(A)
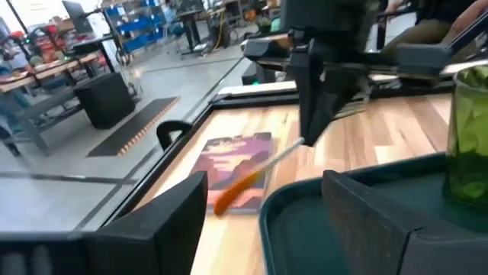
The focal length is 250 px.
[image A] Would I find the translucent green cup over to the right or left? right
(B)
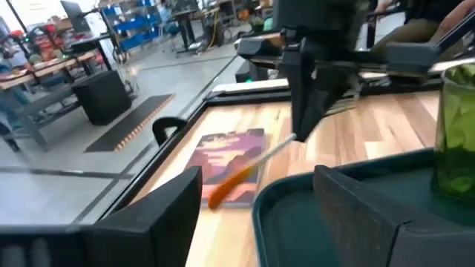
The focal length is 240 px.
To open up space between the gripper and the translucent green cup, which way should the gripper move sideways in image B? left
